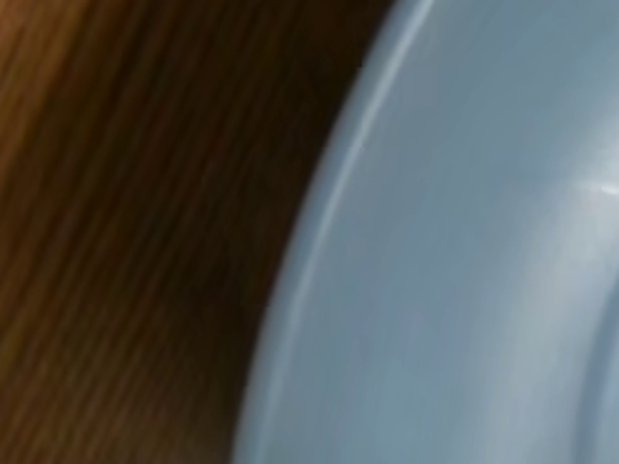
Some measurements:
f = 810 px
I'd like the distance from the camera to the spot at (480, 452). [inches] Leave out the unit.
3.4
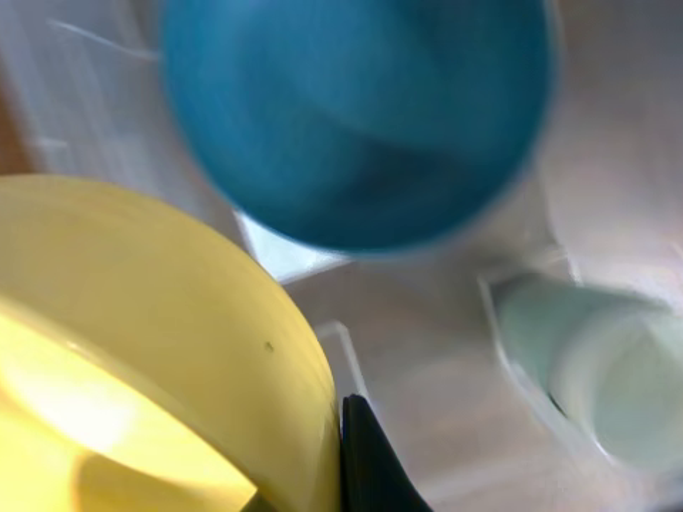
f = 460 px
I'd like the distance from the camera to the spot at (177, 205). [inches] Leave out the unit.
12.2
